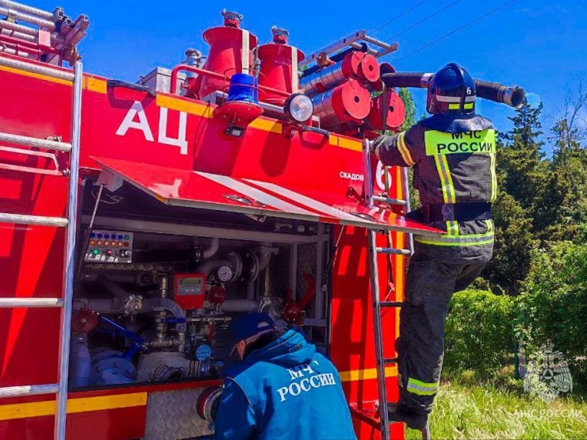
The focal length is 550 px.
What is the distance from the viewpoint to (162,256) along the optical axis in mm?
4719

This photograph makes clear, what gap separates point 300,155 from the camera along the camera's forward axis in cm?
407

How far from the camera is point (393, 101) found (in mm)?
4634

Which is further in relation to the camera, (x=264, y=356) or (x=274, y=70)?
(x=274, y=70)

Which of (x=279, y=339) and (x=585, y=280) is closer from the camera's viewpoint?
(x=279, y=339)

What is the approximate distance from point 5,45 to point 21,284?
1.88 m

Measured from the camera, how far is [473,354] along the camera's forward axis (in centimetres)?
969

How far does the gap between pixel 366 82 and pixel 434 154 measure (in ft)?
3.73

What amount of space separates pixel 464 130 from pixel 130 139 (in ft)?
7.28

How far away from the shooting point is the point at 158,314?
406 cm

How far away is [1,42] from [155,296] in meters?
2.10

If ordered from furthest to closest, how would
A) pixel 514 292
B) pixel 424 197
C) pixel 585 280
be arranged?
pixel 514 292 → pixel 585 280 → pixel 424 197

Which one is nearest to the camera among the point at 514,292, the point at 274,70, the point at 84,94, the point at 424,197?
the point at 84,94

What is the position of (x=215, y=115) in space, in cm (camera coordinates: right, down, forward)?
(-52, -70, 369)

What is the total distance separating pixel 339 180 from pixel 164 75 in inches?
67.2

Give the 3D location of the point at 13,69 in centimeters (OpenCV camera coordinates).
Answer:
(-148, -80, 294)

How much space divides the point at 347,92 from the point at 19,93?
7.72 feet

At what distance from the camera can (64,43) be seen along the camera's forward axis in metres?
4.03

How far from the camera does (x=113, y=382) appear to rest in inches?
129

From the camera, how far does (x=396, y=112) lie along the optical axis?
4.61 m

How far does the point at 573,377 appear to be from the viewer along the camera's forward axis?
24.6 feet

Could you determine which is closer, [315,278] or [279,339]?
[279,339]

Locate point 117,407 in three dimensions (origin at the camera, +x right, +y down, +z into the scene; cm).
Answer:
(-96, 103, 304)
